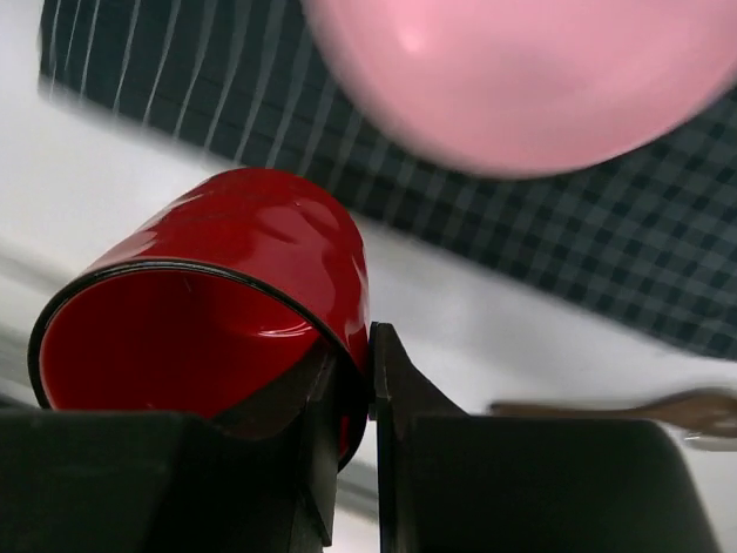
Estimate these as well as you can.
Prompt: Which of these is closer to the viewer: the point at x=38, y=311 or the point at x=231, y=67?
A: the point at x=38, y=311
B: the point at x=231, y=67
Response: B

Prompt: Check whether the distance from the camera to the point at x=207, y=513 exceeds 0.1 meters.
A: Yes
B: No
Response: B

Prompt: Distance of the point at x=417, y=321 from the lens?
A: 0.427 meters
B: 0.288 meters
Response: B

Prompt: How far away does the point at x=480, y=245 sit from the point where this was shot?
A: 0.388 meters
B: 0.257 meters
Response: B

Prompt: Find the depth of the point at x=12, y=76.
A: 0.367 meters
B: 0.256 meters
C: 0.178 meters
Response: B

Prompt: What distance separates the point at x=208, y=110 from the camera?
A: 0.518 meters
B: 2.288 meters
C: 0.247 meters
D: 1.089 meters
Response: C

